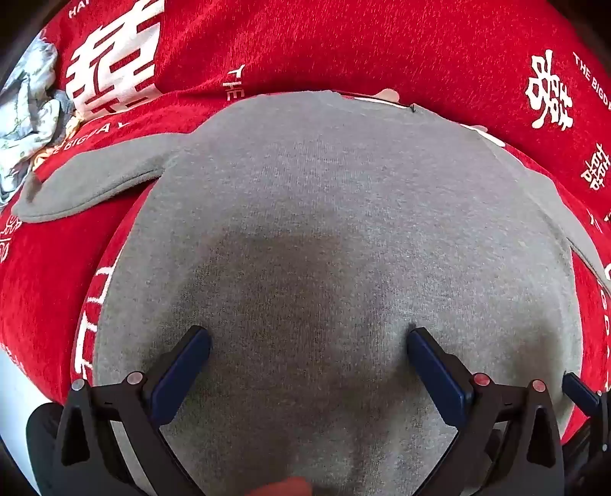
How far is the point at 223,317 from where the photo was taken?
11.1 cm

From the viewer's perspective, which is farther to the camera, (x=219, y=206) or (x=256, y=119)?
(x=256, y=119)

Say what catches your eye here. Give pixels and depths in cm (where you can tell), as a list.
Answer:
- crumpled pale patterned garment (27, 111)
- small grey knit shirt (325, 198): 15.0 cm
- red cloth (344, 46)

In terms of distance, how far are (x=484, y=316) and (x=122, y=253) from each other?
0.244 metres

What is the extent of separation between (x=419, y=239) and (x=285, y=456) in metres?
0.143

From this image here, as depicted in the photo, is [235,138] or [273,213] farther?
[235,138]

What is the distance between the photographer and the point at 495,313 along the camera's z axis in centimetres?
11.4

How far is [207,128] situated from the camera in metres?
0.214

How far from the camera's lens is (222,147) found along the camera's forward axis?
185mm

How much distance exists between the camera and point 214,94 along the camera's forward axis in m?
0.317

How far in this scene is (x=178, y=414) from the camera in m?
0.086

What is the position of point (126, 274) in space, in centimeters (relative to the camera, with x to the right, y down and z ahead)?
(-11.7, 0.9, 12.1)

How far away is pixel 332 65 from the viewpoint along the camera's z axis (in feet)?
0.866

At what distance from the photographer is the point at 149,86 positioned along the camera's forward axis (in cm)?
27.9

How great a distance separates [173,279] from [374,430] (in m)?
0.134

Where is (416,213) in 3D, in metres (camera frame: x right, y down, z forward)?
(0.075, -0.032, 0.148)

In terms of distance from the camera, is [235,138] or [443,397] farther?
[235,138]

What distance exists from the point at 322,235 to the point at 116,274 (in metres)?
0.140
